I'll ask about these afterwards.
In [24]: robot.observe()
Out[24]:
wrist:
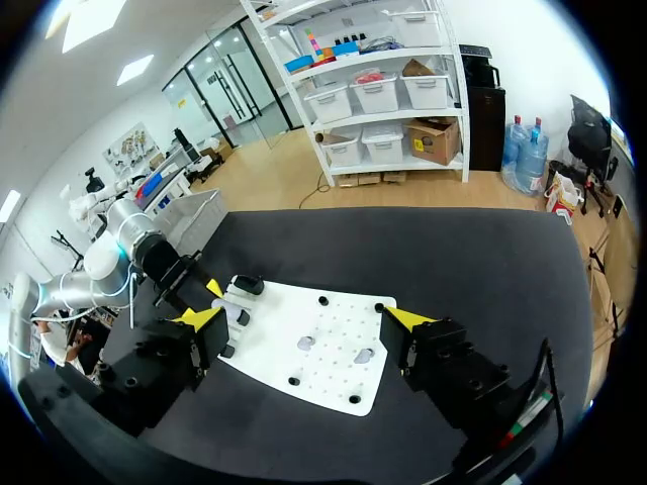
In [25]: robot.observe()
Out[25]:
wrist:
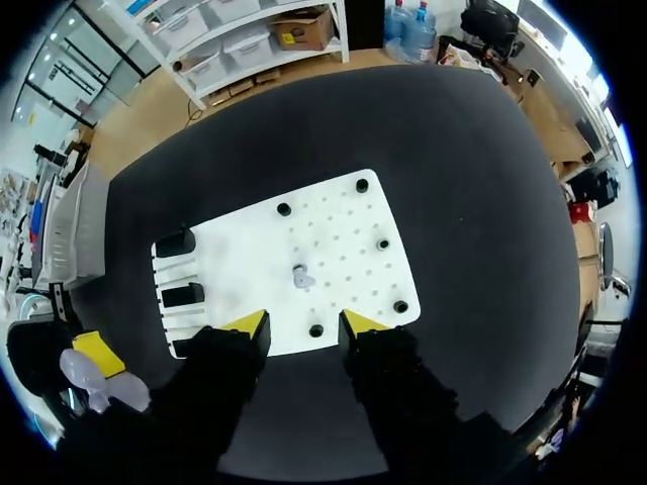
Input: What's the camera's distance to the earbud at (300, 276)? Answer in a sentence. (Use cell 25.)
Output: That's 0.6 feet.
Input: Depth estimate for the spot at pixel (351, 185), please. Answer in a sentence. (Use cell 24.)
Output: The spot at pixel (351, 185) sits about 5.7 feet away.
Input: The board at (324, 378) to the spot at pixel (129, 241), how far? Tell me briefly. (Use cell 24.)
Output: roughly 1.2 feet
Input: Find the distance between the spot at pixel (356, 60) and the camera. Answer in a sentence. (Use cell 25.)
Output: The spot at pixel (356, 60) sits about 3.8 feet away.
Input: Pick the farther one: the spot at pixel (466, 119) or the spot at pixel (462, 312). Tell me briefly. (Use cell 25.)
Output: Farther: the spot at pixel (466, 119)
